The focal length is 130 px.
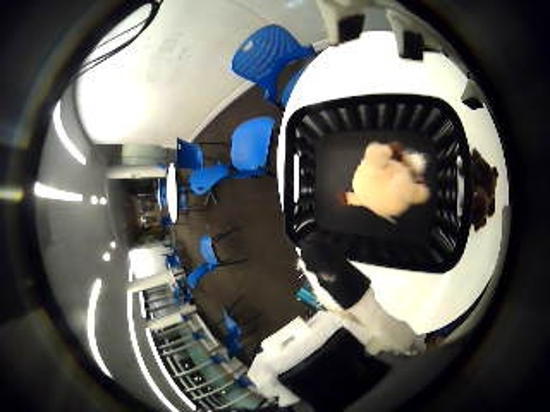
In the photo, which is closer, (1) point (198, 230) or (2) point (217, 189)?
(2) point (217, 189)

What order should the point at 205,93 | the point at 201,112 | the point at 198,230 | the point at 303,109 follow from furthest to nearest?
1. the point at 198,230
2. the point at 201,112
3. the point at 205,93
4. the point at 303,109

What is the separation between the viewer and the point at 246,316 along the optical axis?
2137 millimetres

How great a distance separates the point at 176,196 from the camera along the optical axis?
5.064 feet

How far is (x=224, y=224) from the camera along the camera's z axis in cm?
227.4

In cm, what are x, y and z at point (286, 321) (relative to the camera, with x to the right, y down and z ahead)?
(21.3, 181.5, 152.3)

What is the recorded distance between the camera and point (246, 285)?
2.007 m

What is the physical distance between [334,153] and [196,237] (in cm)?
387.9

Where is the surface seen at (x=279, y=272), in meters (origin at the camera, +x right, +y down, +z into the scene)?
(0.091, 0.889, 1.548)

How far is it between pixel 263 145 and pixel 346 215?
850 millimetres

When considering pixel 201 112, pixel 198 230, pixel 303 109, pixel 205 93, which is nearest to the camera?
pixel 303 109

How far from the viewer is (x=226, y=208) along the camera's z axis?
220.7 centimetres

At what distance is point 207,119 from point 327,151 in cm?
333.5

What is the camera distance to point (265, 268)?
1691 millimetres

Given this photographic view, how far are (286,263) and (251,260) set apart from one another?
623mm

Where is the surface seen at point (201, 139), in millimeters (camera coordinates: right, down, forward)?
(-1851, -1669, 2960)

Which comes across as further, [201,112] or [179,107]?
[201,112]

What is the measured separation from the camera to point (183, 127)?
2.639 metres

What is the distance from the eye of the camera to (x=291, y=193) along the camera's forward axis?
0.285 metres

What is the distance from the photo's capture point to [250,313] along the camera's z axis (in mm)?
2042

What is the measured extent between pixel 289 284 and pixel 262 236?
2.349 feet

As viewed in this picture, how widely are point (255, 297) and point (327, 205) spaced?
227.9 cm

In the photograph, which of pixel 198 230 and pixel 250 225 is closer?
pixel 250 225
